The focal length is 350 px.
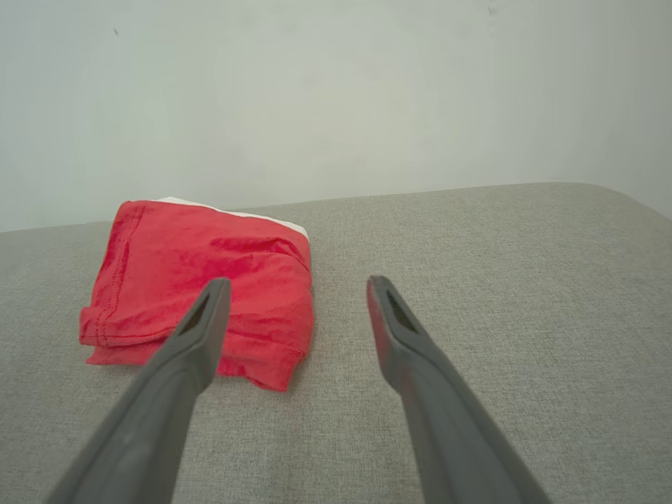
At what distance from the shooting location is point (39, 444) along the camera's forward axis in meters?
0.18

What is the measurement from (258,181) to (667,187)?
2.429 ft

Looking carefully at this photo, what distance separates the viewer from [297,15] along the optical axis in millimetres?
518

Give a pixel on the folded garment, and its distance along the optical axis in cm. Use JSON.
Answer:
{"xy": [178, 259], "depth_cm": 24.2}

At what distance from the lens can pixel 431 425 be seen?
0.07 metres

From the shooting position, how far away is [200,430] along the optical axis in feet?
0.60

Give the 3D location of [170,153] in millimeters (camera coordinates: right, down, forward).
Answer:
(-303, -181, 611)

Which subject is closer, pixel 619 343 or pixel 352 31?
pixel 619 343

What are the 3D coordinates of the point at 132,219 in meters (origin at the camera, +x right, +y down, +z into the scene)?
(-0.169, -0.028, 0.271)

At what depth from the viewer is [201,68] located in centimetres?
54.9

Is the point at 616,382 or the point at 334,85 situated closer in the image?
the point at 616,382

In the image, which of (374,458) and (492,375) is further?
(492,375)

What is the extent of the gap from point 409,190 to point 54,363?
0.57 m

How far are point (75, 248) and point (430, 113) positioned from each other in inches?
21.82

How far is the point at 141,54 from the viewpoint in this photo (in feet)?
1.76

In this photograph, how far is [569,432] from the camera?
17.3 centimetres

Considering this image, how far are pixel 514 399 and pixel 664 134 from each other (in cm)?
66.3

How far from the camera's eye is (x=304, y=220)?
1.300 ft
